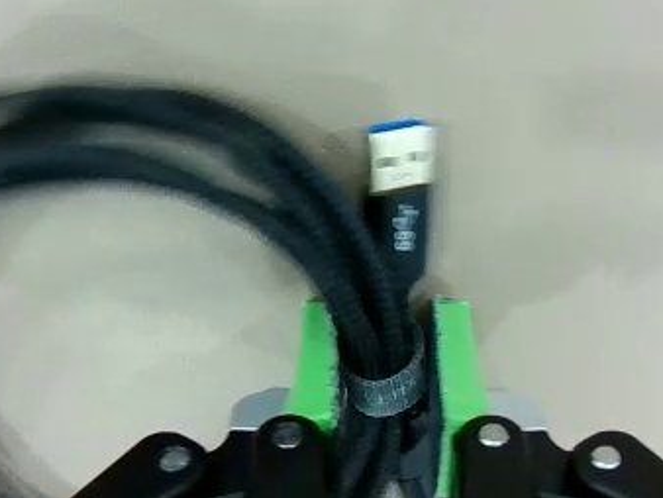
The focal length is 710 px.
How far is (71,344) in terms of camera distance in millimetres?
164

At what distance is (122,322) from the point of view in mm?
161

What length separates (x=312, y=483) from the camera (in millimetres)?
96

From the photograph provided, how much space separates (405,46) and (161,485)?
0.298 feet

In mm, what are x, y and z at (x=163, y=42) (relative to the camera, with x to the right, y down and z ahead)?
(-34, -41, 135)

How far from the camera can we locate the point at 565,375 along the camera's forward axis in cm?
16.1

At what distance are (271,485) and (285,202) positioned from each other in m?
0.06

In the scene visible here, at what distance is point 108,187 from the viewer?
0.482ft

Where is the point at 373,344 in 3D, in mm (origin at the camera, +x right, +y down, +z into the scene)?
(8, 19, 138)

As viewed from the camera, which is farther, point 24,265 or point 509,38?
point 24,265

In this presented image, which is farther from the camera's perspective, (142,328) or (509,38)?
(142,328)

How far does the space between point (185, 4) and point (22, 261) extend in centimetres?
7.2

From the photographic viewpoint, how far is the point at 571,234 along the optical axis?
0.481 feet

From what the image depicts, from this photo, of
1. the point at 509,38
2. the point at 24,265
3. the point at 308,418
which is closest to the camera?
the point at 308,418

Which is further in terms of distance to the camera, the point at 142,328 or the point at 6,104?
the point at 142,328

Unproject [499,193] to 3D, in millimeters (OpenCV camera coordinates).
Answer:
(35, -11, 144)

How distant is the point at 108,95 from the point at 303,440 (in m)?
0.08

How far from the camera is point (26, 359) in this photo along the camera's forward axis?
6.57 inches

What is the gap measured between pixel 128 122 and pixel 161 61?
0.01 meters

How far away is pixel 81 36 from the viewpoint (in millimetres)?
135

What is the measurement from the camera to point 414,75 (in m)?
0.14

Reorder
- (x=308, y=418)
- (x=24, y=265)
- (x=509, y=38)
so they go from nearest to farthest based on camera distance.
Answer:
(x=308, y=418)
(x=509, y=38)
(x=24, y=265)

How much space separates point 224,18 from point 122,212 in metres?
0.05
